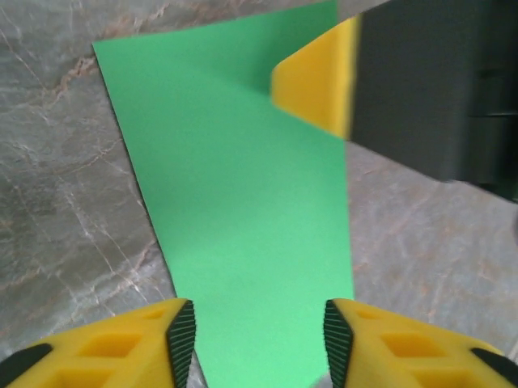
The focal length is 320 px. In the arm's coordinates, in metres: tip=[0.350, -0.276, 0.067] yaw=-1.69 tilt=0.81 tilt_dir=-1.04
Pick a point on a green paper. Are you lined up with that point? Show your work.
Green paper: pixel (241, 181)
Spot straight below the gripper: (178, 277)
Error right in the picture ≈ 0.033 m
Error up in the picture ≈ 0.041 m
Picture right, in the arm's axes = (cos(yaw), sin(yaw)) = (cos(-1.69), sin(-1.69)) = (-0.119, -0.993)
Picture up, in the arm's axes = (-sin(yaw), cos(yaw)) = (0.993, -0.119)
Move = error right × picture right + error up × picture up = 0.033 × (-0.119, -0.993) + 0.041 × (0.993, -0.119) = (0.037, -0.038) m
New position = tip + move = (0.350, -0.276) + (0.037, -0.038) = (0.387, -0.314) m
Distance to move = √(0.037² + (-0.038)²) = 0.053 m
Lined up (within 0.02 m)? 0.053 ≥ 0.02, so no
